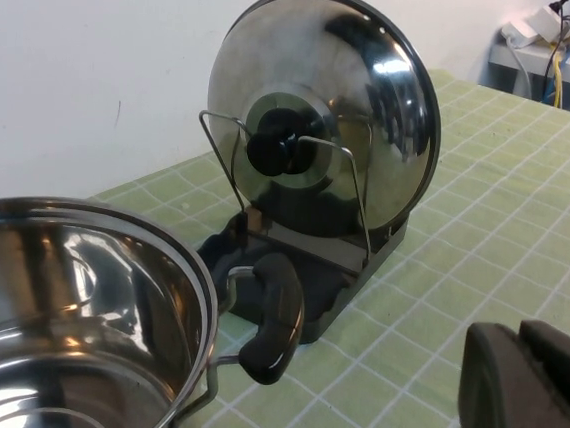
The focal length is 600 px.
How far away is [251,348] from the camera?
25.1cm

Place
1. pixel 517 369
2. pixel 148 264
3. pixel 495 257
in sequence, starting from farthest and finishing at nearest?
1. pixel 495 257
2. pixel 148 264
3. pixel 517 369

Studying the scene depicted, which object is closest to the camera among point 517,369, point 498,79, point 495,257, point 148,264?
point 517,369

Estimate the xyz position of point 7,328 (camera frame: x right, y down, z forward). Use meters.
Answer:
(-0.183, 0.076, 0.398)

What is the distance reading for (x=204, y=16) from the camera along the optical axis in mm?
665

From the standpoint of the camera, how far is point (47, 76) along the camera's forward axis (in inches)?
21.97

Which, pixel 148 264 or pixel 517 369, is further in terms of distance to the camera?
pixel 148 264

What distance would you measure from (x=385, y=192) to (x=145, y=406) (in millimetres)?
243

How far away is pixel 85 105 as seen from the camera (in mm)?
600

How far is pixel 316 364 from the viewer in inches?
18.27

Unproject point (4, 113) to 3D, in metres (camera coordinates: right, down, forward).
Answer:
(-0.251, -0.090, 0.542)

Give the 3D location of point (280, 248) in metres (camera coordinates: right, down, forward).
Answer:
(-0.004, 0.034, 0.595)

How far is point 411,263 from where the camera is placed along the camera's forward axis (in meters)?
0.579

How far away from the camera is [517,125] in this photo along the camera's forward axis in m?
0.873

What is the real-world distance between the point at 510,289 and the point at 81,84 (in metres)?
0.445

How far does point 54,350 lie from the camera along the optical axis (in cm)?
40.4

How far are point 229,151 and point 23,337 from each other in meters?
0.231

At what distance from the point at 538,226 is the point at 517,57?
27.98 inches

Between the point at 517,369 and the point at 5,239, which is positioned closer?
the point at 517,369

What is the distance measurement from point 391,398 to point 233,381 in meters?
0.116

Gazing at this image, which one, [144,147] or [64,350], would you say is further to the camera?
[144,147]

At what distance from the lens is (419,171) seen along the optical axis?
18.93 inches

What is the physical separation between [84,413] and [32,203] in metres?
0.139
